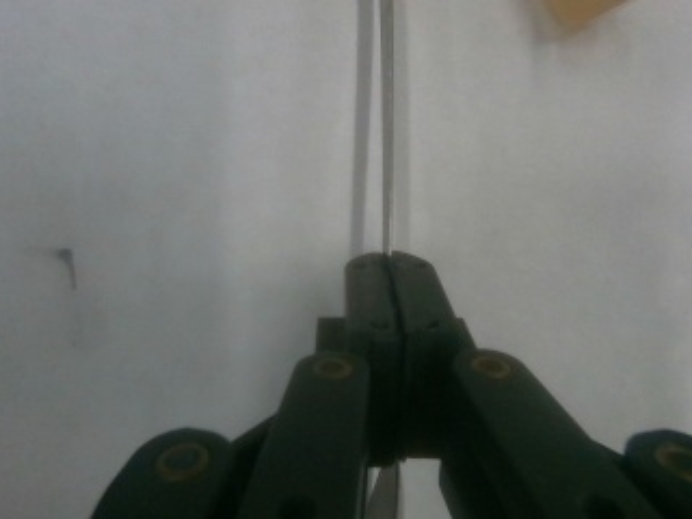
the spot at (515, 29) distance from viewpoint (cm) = 12.2
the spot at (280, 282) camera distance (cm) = 11.4
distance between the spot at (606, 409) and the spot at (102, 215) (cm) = 14.0
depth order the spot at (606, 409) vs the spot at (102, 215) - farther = spot at (606, 409)
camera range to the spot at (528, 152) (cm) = 12.4
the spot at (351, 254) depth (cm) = 11.5
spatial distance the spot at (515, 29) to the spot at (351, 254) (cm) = 7.3
